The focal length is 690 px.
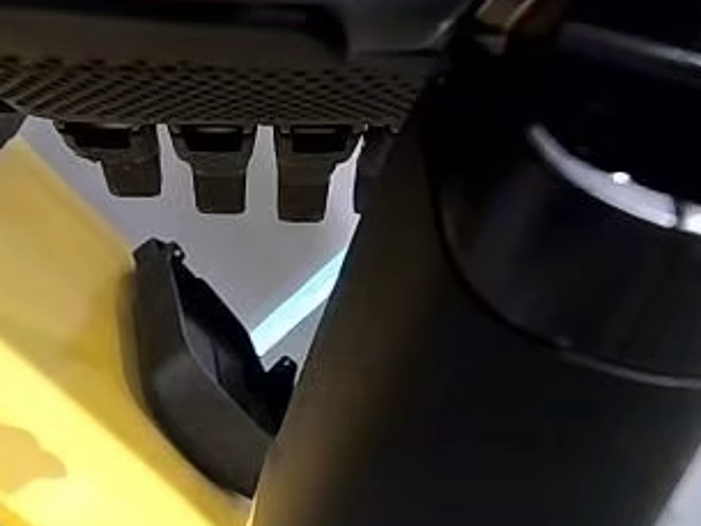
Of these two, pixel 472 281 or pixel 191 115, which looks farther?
pixel 191 115

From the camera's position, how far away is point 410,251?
64 mm

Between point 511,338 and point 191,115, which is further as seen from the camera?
point 191,115

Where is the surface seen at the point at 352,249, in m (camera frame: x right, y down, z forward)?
(0.000, -0.001, 0.072)

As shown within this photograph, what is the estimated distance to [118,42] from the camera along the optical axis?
6.1 centimetres

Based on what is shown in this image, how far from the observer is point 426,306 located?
64mm

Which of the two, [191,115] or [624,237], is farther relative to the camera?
[191,115]

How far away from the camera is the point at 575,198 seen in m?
0.057

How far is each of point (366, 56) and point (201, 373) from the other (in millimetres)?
347

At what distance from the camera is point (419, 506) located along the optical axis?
71mm

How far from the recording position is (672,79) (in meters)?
0.059

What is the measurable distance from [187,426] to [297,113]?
0.335m

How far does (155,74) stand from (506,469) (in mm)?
53

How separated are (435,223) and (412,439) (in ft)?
0.071

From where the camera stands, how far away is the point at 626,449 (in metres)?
0.065

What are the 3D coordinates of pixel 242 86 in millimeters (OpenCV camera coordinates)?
(-12, -19, 76)

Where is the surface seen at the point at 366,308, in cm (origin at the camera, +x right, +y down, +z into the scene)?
(0.1, 0.5, 6.8)

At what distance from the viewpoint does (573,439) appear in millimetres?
65

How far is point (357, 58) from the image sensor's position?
0.217 feet

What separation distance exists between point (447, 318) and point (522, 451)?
0.049 feet
